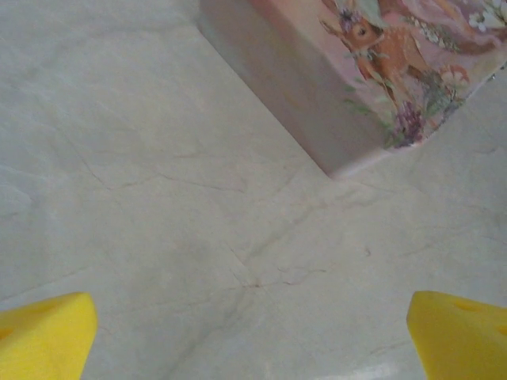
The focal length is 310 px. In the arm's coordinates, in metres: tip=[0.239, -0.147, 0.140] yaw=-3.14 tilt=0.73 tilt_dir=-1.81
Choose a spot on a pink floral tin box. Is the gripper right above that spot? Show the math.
Pink floral tin box: pixel (361, 77)
Going straight down, the gripper lands at: (212, 288)
Error right in the image ≈ 0.067 m
Error up in the image ≈ 0.109 m
Image right, in the arm's axes = (cos(yaw), sin(yaw)) = (cos(-3.14), sin(-3.14)) = (-1.000, -0.002)
Image up, in the arm's axes = (-sin(yaw), cos(yaw)) = (0.002, -1.000)
Move = error right × image right + error up × image up = 0.067 × (-1.000, -0.002) + 0.109 × (0.002, -1.000) = (-0.067, -0.109) m
Target = tip + move = (0.239, -0.147) + (-0.067, -0.109) = (0.172, -0.256) m
Length of the move = √((-0.067)² + (-0.109)²) = 0.128 m
Lined up (within 0.02 m)? 0.128 ≥ 0.02, so no
